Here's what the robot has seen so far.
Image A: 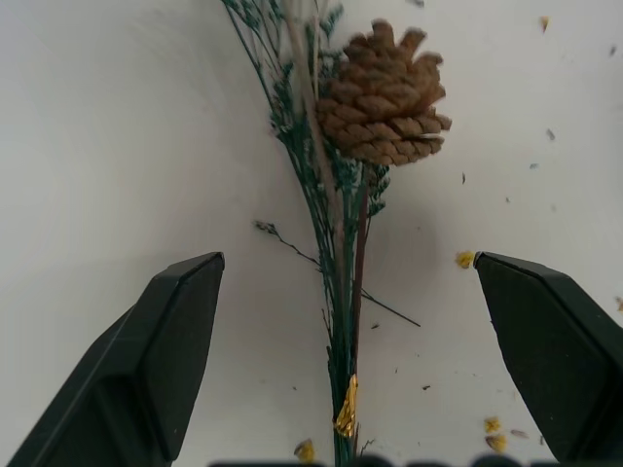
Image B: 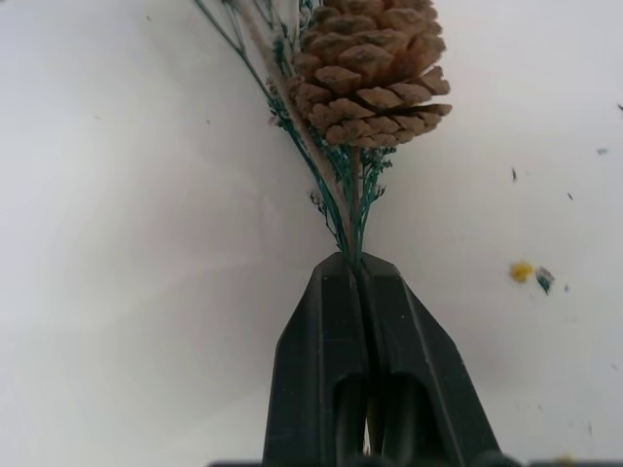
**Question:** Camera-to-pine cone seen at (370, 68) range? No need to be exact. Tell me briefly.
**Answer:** The depth is 8 centimetres.

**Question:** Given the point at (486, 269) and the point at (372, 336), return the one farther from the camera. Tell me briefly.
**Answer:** It would be the point at (486, 269).

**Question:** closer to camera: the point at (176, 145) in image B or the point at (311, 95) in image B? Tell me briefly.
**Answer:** It's the point at (311, 95) in image B.

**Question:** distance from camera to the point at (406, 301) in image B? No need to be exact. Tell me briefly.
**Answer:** It's 7 centimetres away.

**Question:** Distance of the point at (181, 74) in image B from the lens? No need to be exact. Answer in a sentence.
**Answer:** The point at (181, 74) in image B sits about 11 centimetres away.

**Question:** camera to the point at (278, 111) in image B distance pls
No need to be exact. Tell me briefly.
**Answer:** 11 centimetres, roughly.

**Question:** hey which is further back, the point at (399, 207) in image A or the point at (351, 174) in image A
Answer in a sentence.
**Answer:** The point at (399, 207) in image A is the farther one.

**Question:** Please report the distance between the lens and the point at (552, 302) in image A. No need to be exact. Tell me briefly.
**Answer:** That's 7 centimetres.

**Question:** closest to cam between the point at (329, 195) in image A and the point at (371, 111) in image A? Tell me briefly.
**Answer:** The point at (371, 111) in image A sits closer.

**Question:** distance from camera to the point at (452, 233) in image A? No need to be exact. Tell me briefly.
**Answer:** I'd estimate 13 centimetres.

